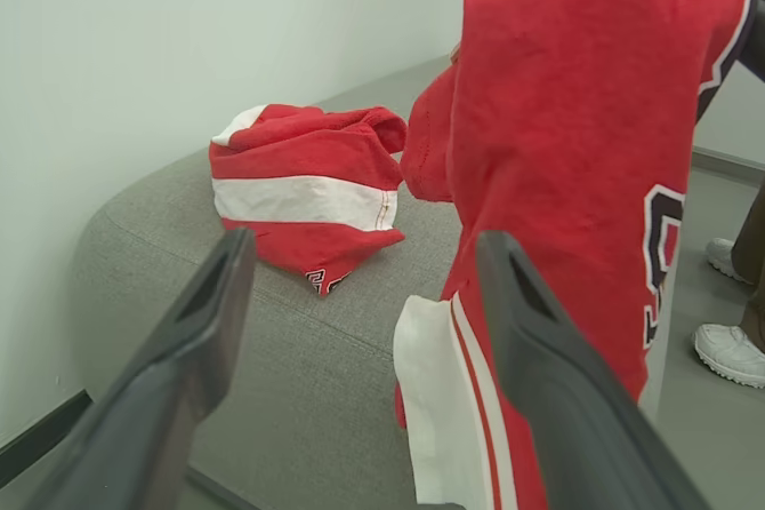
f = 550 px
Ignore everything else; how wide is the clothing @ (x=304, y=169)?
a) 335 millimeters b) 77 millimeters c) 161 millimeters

c

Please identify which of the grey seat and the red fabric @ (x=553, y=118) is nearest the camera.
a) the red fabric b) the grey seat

a

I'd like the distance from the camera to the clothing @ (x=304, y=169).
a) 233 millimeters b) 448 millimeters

b

